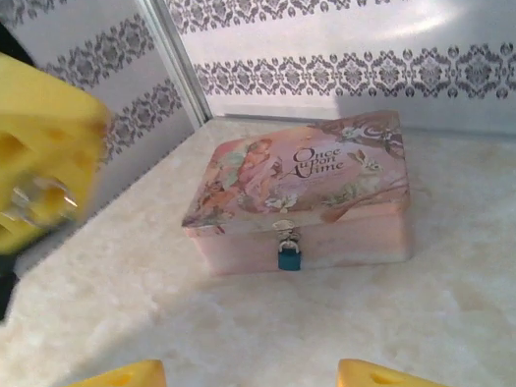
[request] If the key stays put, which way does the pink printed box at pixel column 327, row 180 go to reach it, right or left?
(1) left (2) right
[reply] 1
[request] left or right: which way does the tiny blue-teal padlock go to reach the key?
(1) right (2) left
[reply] 2
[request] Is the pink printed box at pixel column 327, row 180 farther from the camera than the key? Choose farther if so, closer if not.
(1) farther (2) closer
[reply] 1
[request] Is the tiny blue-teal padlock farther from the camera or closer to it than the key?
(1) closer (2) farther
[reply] 2
